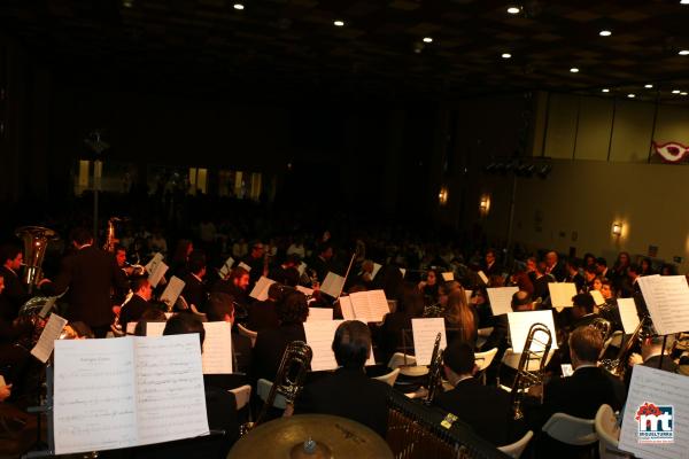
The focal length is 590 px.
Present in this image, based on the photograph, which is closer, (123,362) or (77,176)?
(123,362)

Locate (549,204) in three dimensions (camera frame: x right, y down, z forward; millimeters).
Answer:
(5563, -670, 15938)

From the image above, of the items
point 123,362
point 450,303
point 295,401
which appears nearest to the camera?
point 123,362

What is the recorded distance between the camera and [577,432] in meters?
3.87

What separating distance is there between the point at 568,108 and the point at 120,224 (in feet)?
40.2

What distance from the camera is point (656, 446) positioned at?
2701mm

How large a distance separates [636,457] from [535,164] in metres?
14.0

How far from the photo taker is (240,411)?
422cm

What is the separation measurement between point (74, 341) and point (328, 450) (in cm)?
116

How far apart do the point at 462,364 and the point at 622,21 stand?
7848 millimetres

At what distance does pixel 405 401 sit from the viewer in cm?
278

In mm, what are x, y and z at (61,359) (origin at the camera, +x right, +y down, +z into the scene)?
(-1141, 525, 2367)

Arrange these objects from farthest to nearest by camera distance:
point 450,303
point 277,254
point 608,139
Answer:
1. point 608,139
2. point 277,254
3. point 450,303

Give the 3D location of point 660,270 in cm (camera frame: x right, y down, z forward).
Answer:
(668, 86, 1239)

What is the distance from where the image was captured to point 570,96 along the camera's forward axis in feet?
53.9

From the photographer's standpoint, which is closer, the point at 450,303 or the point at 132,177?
the point at 450,303

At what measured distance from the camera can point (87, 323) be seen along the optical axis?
607 centimetres

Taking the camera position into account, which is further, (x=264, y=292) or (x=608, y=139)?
(x=608, y=139)

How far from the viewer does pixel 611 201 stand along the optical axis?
14273 mm

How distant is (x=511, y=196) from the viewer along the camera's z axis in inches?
679

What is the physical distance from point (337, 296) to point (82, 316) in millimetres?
3100

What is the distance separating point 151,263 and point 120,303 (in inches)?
38.8

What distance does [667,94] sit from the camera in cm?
1541
